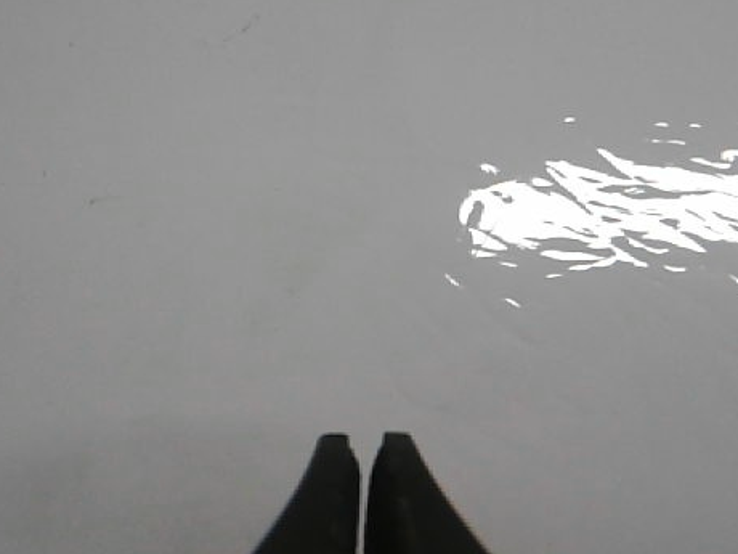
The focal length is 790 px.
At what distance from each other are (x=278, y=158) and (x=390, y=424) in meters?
0.082

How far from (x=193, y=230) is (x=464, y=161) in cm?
7.8

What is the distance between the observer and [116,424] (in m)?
0.199

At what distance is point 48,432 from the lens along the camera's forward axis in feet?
0.651

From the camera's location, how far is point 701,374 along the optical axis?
19.7 cm

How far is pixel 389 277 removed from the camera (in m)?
0.210

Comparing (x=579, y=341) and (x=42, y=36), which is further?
(x=42, y=36)

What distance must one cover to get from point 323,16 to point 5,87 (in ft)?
0.321

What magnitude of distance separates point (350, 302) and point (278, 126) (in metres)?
0.059

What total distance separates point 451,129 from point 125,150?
0.308 feet

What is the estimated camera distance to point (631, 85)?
22.8cm

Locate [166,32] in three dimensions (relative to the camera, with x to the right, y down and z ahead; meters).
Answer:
(-0.062, -0.075, 0.243)

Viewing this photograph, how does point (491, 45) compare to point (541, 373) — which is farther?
point (491, 45)

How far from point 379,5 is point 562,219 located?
8.8 cm

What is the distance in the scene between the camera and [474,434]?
0.194 m

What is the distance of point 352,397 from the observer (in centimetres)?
19.8

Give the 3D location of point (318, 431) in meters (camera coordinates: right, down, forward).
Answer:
(-0.013, 0.038, 0.196)

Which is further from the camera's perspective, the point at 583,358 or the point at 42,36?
the point at 42,36

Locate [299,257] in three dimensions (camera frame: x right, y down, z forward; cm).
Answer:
(-1.9, -0.5, 21.3)

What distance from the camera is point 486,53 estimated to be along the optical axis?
0.234 meters

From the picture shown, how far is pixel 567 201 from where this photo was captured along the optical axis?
215 mm
